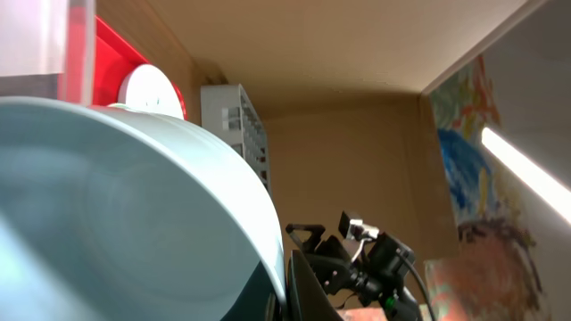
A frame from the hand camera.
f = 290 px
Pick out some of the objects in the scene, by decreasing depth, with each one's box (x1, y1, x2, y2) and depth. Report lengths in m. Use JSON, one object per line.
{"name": "colorful painting", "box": [426, 56, 550, 321], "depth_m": 2.794}
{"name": "fluorescent tube light", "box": [482, 128, 571, 224], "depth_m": 2.206}
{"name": "gray plastic crate", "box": [201, 85, 271, 194], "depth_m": 0.709}
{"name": "white round lid", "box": [118, 64, 184, 119], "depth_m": 0.440}
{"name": "red plastic container", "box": [93, 17, 186, 119], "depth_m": 0.381}
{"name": "clear plastic box", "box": [0, 0, 95, 105], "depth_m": 0.192}

